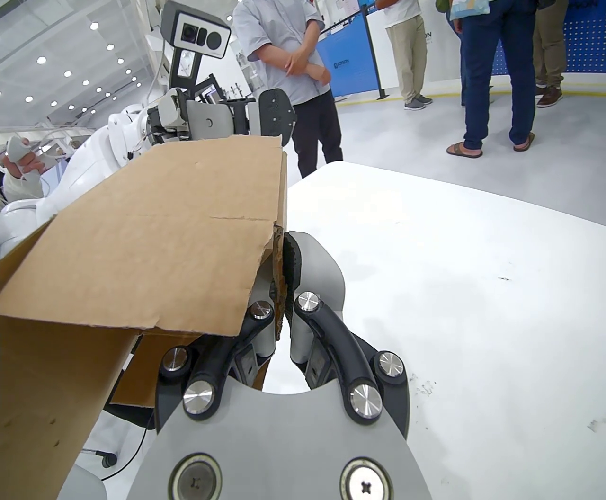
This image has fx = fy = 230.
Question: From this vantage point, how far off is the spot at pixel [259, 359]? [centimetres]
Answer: 9.0 cm

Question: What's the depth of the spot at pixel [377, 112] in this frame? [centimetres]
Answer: 302.0 cm

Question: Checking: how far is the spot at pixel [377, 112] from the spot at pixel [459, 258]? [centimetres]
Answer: 338.1 cm

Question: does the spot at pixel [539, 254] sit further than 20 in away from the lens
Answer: no

